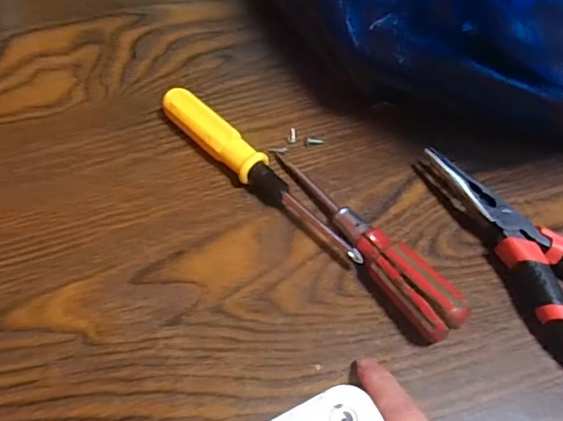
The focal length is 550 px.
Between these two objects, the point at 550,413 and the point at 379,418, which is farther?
the point at 550,413

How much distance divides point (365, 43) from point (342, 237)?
0.109 metres

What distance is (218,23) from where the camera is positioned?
393mm

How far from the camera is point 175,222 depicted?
0.310 m

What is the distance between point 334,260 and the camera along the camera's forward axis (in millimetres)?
295

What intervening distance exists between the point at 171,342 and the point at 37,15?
30.0 centimetres

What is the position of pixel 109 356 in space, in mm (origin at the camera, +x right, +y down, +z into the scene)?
(-86, 73, 269)

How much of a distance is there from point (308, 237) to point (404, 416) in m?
0.113

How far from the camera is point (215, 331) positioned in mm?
275

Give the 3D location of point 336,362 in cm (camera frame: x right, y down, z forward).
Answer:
(2.7, 7.4, 26.6)

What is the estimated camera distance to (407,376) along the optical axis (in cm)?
26.3

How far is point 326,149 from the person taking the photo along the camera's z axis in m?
0.336

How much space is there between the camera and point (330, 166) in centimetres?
33.0

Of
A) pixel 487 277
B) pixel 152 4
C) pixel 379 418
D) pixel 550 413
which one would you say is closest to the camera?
pixel 379 418

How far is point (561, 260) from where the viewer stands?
281mm

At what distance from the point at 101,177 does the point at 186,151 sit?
53 millimetres

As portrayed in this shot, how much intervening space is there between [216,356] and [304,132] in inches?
5.82

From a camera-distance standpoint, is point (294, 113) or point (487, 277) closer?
point (487, 277)

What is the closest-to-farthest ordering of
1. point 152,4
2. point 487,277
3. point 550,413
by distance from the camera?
point 550,413 < point 487,277 < point 152,4

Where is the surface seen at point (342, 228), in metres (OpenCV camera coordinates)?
(0.033, 0.010, 0.294)

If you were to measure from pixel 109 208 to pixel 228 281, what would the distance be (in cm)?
8.9

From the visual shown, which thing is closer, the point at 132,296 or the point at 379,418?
the point at 379,418

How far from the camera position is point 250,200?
1.037ft
